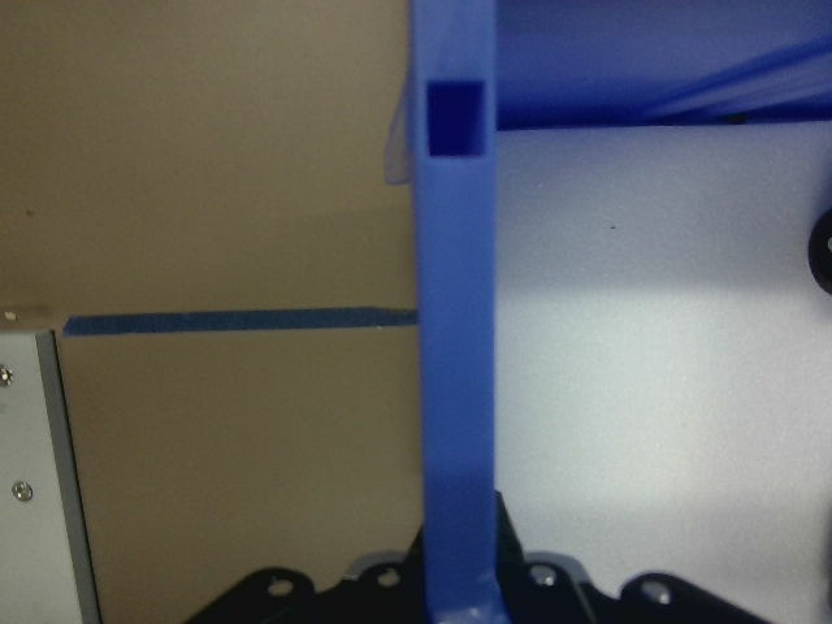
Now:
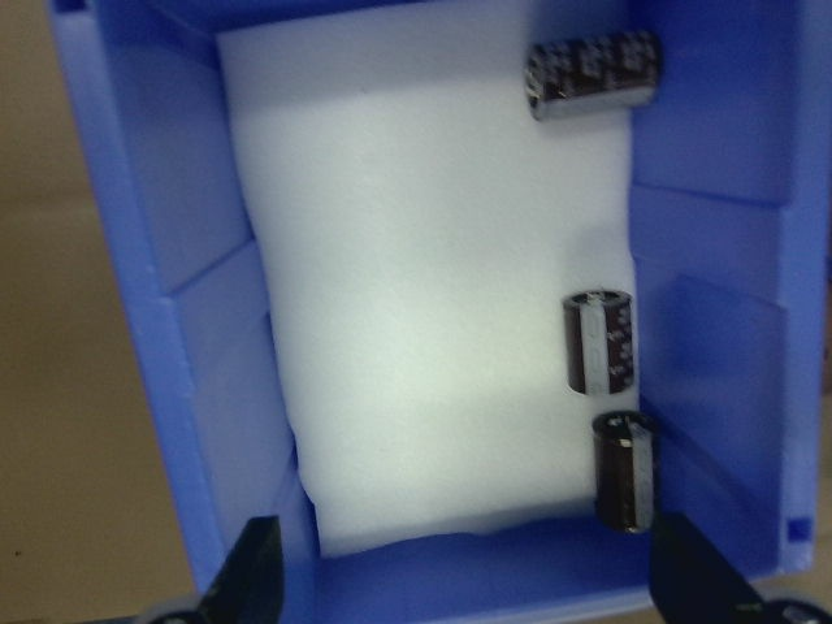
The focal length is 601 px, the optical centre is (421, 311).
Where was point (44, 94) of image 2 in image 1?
out of view
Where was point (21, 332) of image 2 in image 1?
out of view
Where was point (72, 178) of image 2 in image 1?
out of view
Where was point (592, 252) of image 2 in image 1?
out of view
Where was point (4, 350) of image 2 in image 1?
out of view
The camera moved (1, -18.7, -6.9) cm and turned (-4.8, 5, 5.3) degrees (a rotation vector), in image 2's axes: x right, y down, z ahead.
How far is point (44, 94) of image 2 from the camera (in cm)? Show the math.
In image 1: out of view, so can't triangulate
Depth by eye ≈ 27.5 cm
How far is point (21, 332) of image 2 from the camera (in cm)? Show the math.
In image 1: out of view, so can't triangulate
Depth by eye ≈ 30.3 cm
